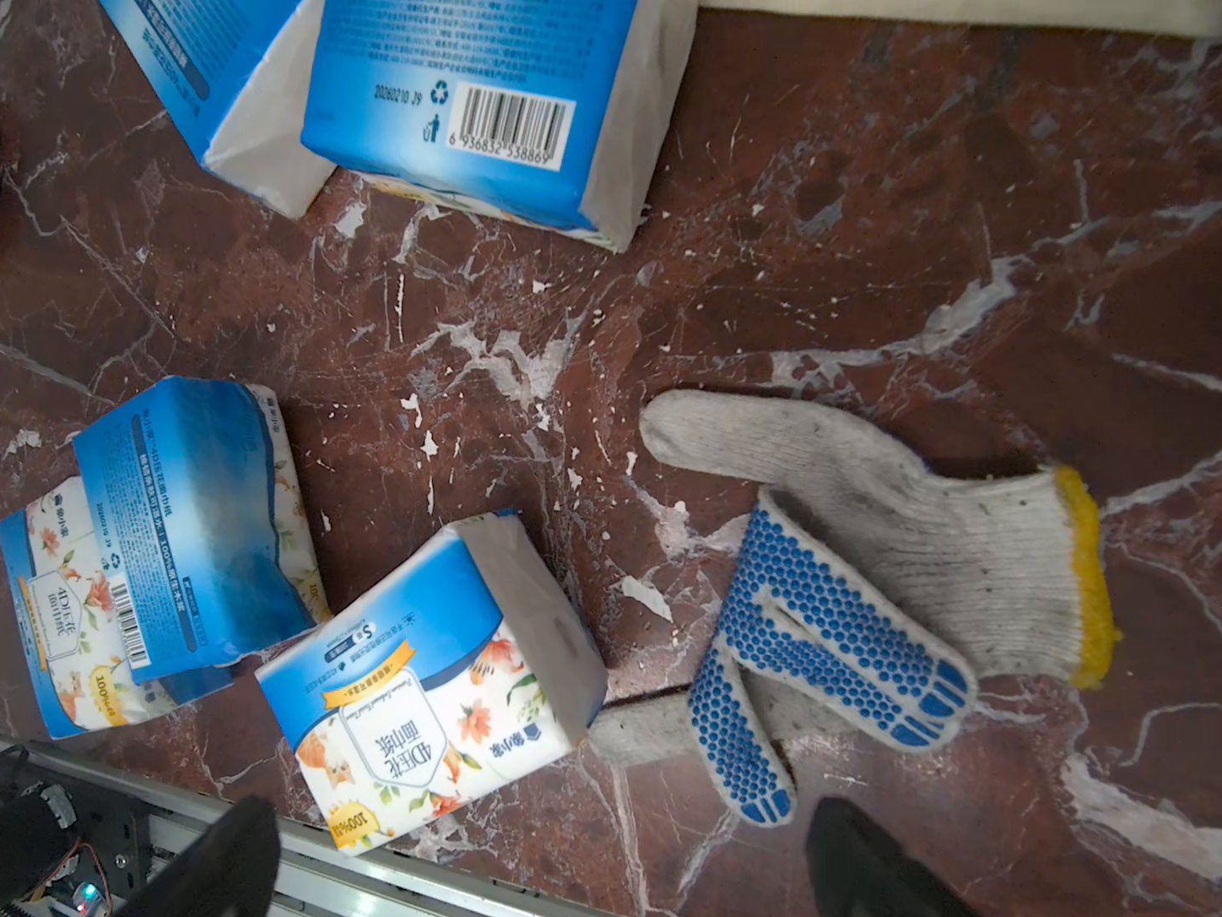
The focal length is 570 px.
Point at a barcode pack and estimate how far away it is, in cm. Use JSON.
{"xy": [159, 558], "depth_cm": 28.1}
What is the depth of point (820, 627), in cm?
21.1
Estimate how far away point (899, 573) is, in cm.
21.4
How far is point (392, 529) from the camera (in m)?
0.318
